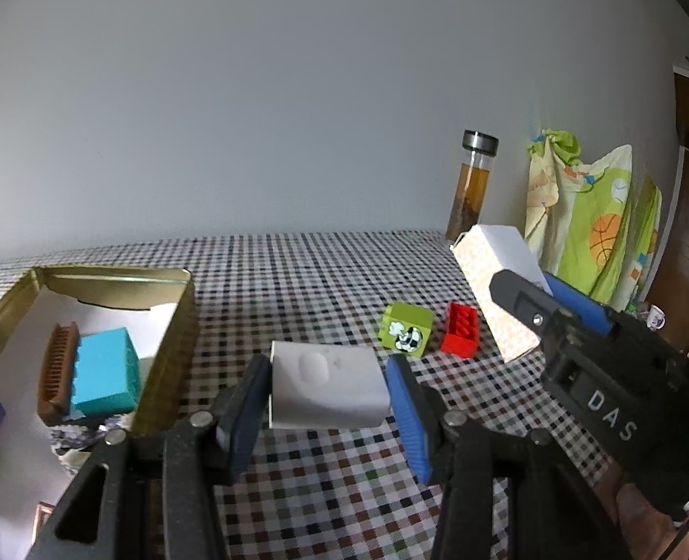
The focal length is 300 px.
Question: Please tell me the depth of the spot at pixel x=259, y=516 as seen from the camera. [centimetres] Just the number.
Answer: 11.7

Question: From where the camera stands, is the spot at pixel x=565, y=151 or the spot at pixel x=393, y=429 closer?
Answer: spot at pixel x=393, y=429

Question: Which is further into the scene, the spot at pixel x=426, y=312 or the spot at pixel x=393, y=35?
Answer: spot at pixel x=393, y=35

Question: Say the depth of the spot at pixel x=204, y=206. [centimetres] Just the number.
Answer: 40.9

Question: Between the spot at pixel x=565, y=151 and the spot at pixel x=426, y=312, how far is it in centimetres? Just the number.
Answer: 70.1

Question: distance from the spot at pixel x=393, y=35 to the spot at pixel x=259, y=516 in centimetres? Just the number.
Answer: 60.6

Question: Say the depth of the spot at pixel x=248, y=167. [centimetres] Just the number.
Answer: 41.0

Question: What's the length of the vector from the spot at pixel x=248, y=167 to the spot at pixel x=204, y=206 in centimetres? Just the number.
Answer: 8.9

